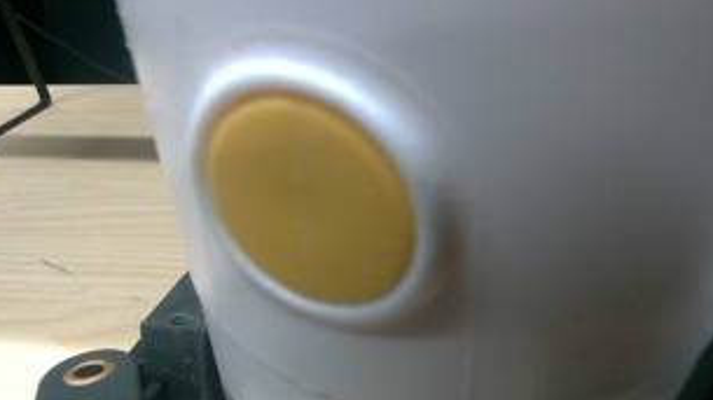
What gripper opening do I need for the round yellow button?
Approx. 0.021 m

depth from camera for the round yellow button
Approx. 0.045 m

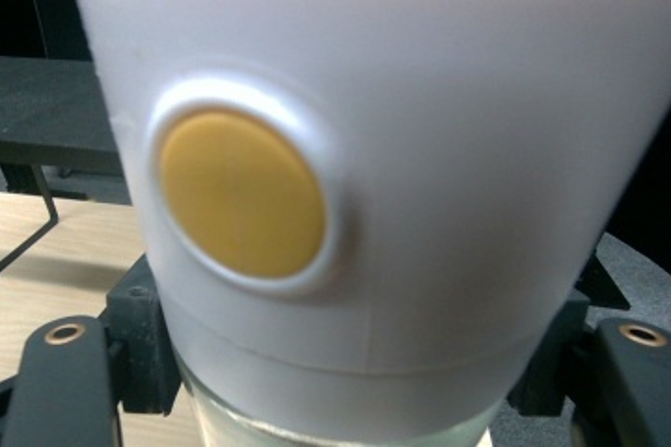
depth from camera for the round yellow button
Approx. 0.044 m

